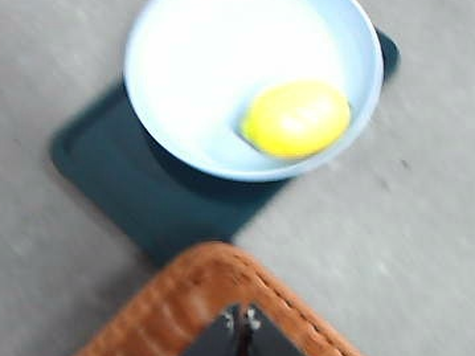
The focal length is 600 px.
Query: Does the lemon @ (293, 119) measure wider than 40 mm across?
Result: yes
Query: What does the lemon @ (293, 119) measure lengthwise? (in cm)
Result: 8.2
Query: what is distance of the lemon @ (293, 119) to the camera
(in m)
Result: 0.434
